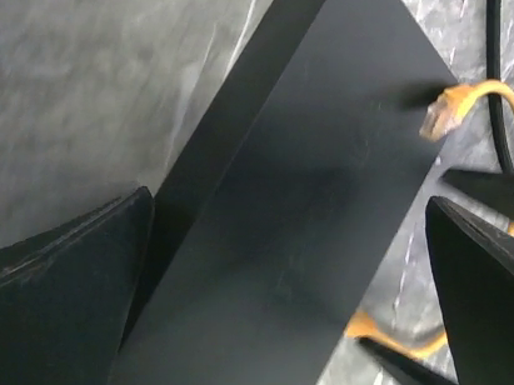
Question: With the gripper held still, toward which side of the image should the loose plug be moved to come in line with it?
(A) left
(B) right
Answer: (A) left

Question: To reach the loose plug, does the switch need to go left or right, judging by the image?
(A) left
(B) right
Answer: (B) right

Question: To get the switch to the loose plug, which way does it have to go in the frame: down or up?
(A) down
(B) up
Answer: (B) up

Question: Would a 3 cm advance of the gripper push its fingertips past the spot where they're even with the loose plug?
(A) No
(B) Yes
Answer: (A) No

